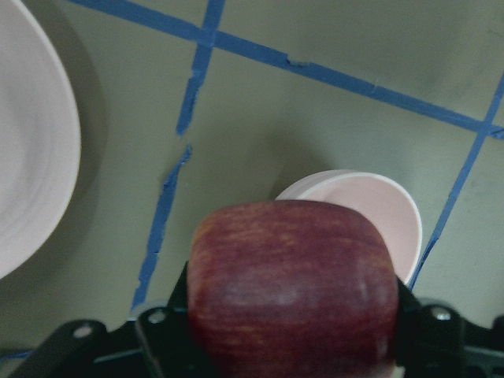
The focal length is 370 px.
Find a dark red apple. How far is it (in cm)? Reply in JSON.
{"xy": [293, 283], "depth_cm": 11.8}
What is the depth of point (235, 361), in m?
0.11
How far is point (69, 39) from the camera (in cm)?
20.6
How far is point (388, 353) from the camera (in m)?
0.11
